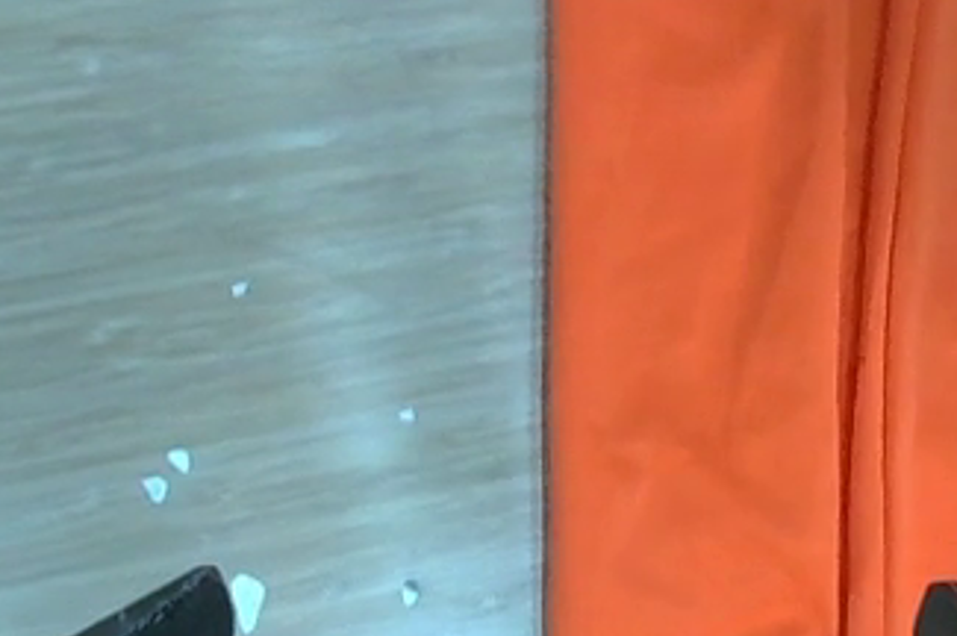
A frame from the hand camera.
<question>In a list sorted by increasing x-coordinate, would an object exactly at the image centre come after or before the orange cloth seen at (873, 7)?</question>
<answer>before</answer>
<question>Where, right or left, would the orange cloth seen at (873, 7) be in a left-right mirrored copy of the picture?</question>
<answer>left</answer>
